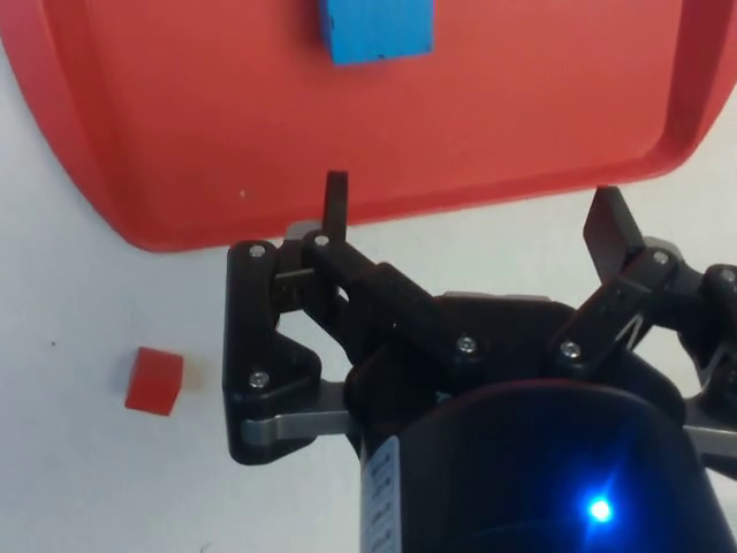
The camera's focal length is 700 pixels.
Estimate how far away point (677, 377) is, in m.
0.56
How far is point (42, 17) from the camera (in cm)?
32.2
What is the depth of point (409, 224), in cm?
44.4
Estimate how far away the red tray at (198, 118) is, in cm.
38.9
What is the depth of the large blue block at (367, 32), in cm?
33.4
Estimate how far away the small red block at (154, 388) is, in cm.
45.5
